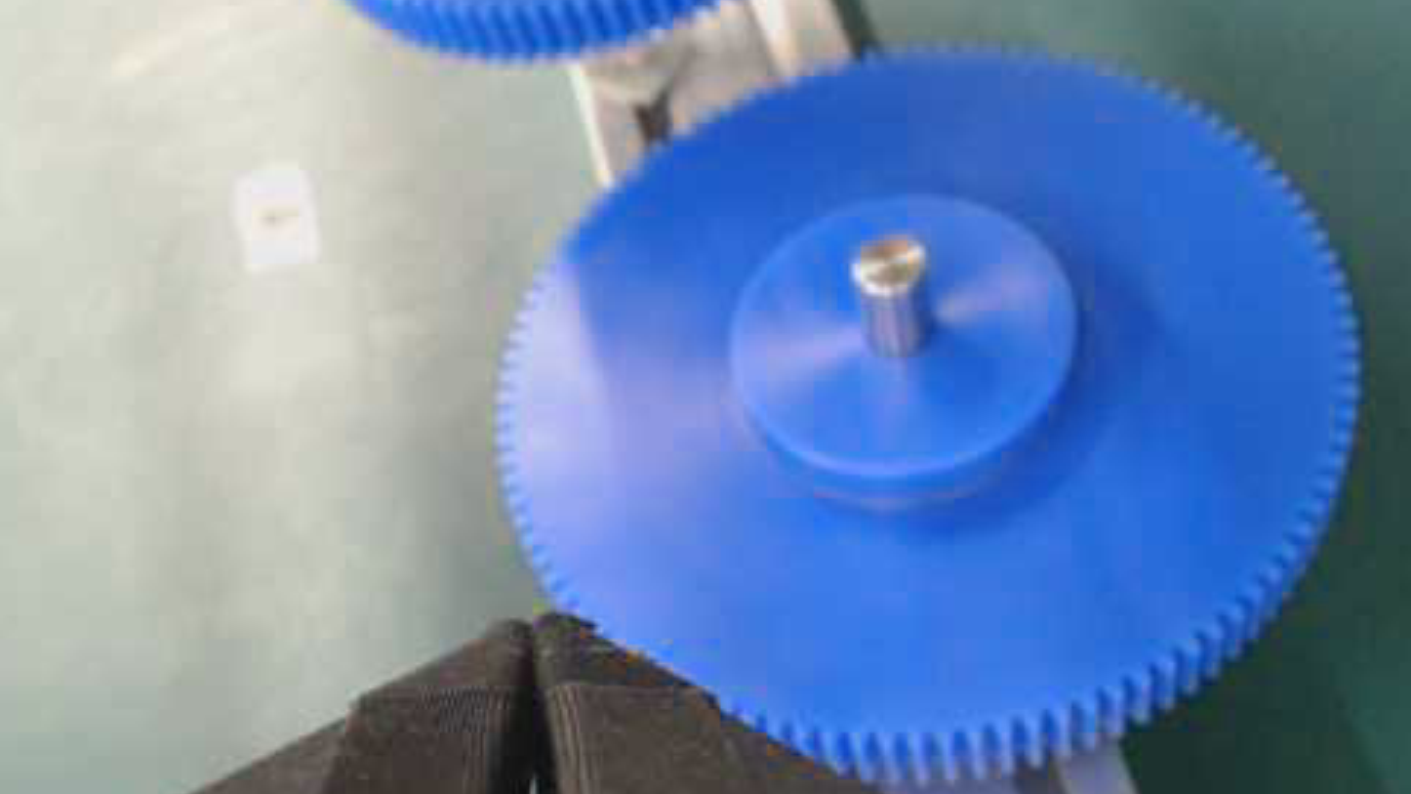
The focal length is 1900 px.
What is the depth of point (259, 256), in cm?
45.2
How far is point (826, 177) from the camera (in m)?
0.353
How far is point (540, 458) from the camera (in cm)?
34.0
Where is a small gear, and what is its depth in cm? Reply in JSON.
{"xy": [926, 408], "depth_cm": 31.6}
